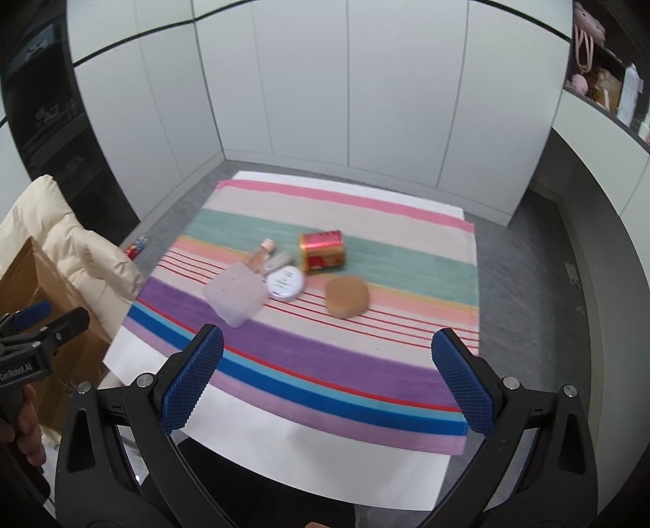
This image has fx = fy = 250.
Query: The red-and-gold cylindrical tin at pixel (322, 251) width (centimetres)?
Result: 6.3 centimetres.
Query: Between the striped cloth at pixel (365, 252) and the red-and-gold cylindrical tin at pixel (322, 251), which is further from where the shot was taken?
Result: The striped cloth.
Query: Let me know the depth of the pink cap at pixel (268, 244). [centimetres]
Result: 39.9 centimetres.
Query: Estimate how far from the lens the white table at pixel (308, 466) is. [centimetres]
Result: 21.3 centimetres.
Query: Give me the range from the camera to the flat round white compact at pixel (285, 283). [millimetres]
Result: 358 millimetres.
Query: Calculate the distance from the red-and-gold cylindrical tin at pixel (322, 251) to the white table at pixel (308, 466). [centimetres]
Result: 28.8 centimetres.
